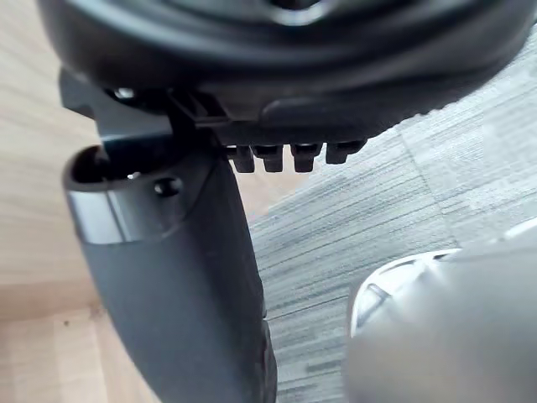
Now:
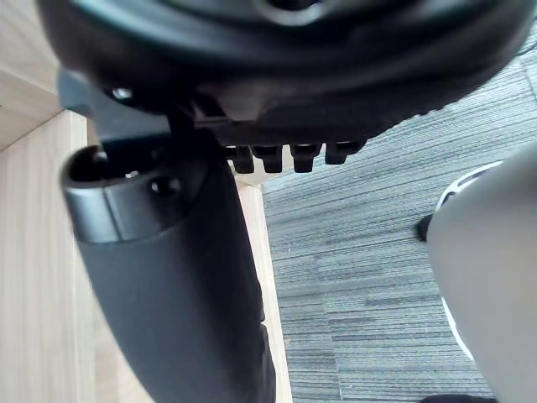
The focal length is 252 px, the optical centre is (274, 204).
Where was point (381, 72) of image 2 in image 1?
on the gripper
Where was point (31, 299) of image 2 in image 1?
out of view
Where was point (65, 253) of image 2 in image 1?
out of view
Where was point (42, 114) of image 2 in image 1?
out of view
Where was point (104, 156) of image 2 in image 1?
on the gripper
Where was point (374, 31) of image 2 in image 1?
on the gripper
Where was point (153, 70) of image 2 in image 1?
on the gripper
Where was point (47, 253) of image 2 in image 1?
out of view
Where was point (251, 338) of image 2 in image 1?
on the gripper
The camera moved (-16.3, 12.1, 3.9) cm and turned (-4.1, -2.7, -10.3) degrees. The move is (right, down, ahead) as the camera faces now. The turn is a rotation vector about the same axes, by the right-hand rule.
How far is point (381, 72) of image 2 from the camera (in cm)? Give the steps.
Same point in image 1: it moves with the camera, so can't triangulate
Estimated depth ≈ 4.4 cm
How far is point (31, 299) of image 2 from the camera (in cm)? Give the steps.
Same point in image 1: out of view, so can't triangulate
Estimated depth ≈ 25.6 cm
